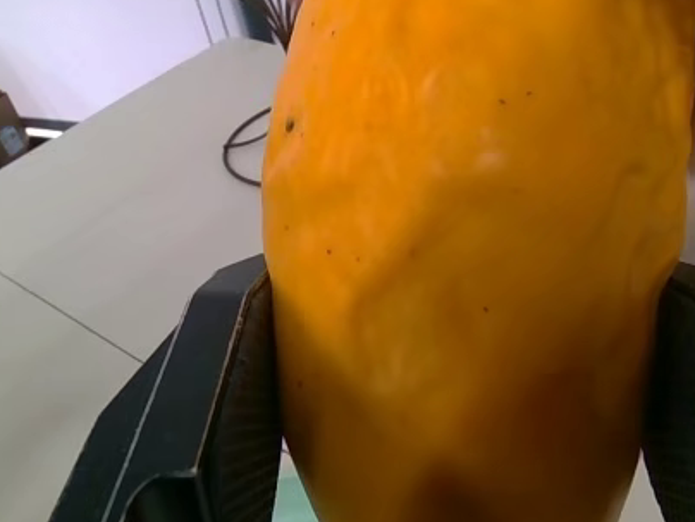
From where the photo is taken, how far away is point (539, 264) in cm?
6.5

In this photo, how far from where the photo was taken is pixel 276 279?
77 millimetres

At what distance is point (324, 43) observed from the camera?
0.073 meters

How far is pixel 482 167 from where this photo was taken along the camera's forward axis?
0.063 m

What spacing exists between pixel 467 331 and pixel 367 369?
0.035 ft

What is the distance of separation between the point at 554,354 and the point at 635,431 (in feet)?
0.059

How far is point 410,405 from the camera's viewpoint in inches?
2.67

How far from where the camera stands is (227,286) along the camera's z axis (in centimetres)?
8.0

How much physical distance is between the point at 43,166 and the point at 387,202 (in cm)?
67.0

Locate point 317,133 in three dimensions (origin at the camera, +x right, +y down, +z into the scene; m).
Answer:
(-0.003, -0.013, 0.071)

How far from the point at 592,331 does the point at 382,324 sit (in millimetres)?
21

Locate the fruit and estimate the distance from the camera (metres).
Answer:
[479,254], 0.064 metres

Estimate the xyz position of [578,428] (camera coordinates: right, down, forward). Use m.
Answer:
(0.024, 0.017, 0.070)

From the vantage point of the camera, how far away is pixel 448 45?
0.212 feet

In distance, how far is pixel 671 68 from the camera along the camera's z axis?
0.069 metres
